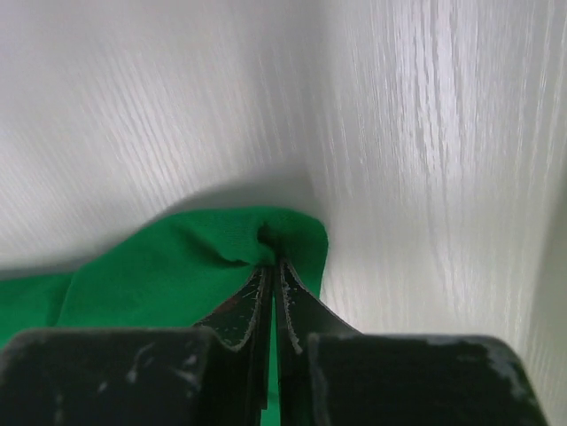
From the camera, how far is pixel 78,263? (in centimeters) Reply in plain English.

From the lens, pixel 78,263 is about 16.7 cm away.

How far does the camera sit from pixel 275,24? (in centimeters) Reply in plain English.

The range from the camera to pixel 275,24 is 10.3 cm.

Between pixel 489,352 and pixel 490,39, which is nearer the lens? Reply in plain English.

Comparing pixel 490,39 with pixel 489,352, the nearer to the camera is pixel 489,352.

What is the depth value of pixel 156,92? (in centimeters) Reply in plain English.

Measured from the camera, pixel 156,92 is 11.8 cm away.

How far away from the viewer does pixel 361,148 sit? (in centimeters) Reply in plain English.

The distance from the camera to pixel 361,148 is 12.1 cm.

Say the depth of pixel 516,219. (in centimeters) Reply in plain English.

Along the camera's viewing axis, pixel 516,219 is 12.9 cm out.

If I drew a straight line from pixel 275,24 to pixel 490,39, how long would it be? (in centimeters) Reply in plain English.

The straight-line distance between pixel 275,24 and pixel 490,39 is 6.3 cm.

